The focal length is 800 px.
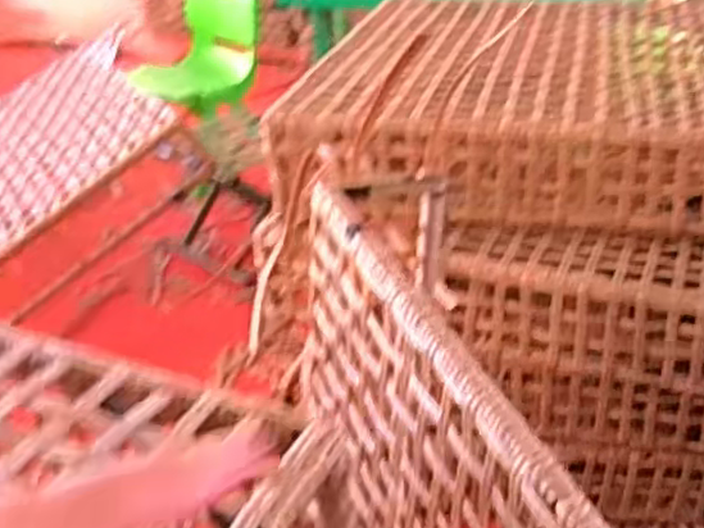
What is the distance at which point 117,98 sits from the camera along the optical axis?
5.947 ft

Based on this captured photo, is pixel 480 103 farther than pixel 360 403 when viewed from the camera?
Yes

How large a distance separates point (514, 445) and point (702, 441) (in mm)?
712

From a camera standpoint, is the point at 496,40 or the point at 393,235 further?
the point at 496,40

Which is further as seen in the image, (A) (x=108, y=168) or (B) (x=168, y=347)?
(B) (x=168, y=347)

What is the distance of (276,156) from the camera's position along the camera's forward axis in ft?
3.472

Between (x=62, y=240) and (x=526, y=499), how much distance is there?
1595 millimetres

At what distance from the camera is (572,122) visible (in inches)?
36.90

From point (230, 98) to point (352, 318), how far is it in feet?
5.466

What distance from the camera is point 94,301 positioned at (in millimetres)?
1873

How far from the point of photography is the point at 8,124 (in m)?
1.957

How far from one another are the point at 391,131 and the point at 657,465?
0.607m

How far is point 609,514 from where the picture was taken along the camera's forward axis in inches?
46.08

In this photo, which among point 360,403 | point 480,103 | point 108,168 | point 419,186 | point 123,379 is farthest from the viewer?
point 108,168

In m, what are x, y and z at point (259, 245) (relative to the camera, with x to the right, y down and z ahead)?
(-0.112, -0.024, 1.092)

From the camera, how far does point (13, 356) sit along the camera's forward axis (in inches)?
23.02

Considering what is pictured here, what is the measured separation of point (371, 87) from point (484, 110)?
0.175m

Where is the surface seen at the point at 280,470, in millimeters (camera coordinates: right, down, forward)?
(-38, 119, 476)

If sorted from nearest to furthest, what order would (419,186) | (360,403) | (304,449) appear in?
(304,449) → (360,403) → (419,186)

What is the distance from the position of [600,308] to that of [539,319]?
0.267 ft

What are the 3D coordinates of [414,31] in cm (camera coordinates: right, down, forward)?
(10.9, -38.2, 132.4)

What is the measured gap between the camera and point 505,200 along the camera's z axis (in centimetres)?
98.8

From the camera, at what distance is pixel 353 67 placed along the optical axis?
115.9cm
